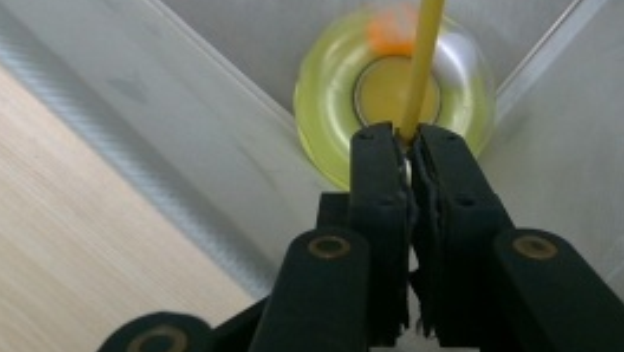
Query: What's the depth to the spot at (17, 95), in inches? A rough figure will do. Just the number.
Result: 12
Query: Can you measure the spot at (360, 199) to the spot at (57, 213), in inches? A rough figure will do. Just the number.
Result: 10
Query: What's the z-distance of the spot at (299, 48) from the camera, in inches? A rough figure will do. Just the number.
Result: 11
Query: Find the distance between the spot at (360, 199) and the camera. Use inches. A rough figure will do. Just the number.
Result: 3
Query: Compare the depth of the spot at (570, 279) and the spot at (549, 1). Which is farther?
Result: spot at (549, 1)
